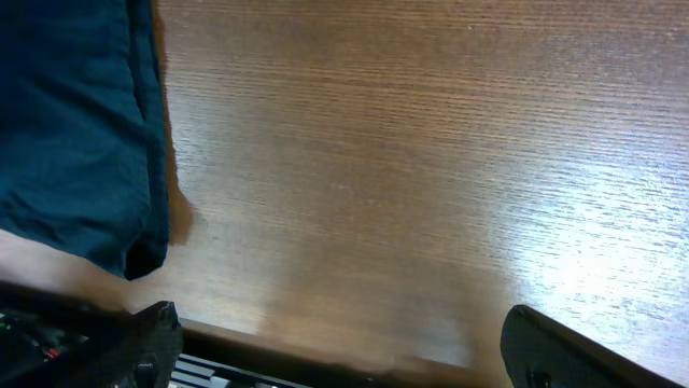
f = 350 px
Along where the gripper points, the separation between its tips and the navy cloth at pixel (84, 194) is 0.175 meters.
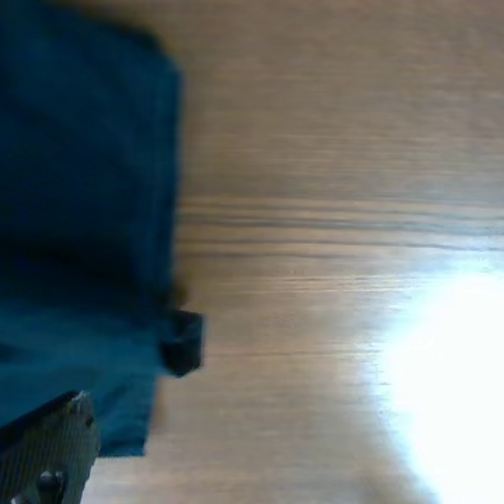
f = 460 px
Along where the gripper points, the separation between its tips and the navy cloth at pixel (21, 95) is 0.177 meters.
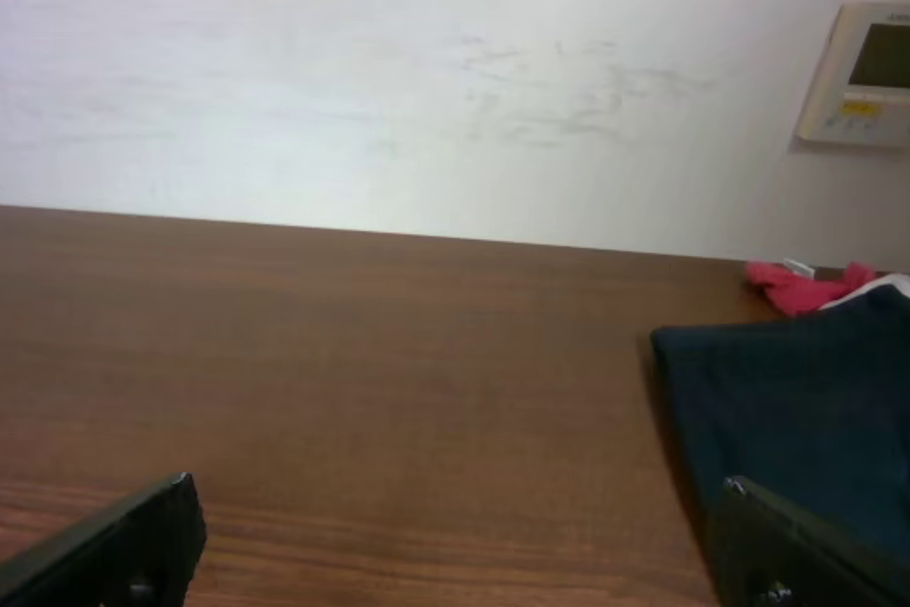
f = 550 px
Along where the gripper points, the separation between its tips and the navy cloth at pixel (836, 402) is 0.229 meters.
